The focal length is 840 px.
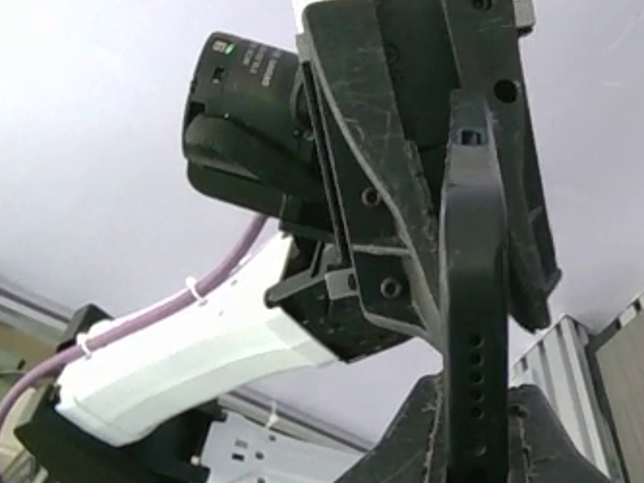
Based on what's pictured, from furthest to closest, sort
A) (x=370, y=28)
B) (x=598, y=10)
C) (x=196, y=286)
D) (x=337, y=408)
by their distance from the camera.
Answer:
(x=337, y=408) → (x=598, y=10) → (x=196, y=286) → (x=370, y=28)

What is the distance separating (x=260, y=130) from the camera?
1.187ft

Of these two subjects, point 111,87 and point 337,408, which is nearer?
point 111,87

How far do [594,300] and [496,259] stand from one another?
811mm

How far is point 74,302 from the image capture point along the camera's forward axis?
0.894 m

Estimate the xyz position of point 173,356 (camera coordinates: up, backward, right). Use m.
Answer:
(-0.064, -0.482, -0.079)

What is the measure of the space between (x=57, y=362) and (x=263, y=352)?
145 mm

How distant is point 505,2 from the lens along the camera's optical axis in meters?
0.258

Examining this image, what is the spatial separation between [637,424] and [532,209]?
0.509m

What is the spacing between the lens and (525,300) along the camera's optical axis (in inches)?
7.96

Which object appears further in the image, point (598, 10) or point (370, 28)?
point (598, 10)

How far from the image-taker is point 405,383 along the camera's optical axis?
37.18 inches

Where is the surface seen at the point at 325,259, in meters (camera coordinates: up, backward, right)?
(-0.009, -0.411, 0.003)

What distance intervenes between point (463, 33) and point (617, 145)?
54.8 cm

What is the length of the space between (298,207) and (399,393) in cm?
60.8

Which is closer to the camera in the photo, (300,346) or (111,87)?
(300,346)

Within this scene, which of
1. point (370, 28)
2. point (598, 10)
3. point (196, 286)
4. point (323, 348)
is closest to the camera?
point (370, 28)

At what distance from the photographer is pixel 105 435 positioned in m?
0.528

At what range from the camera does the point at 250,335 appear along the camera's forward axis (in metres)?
0.451

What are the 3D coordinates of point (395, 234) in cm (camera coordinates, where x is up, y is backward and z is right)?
(0.2, -26.6, 2.4)

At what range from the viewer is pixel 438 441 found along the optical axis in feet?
0.333

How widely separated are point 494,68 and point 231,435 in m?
0.392

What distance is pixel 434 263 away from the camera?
224mm
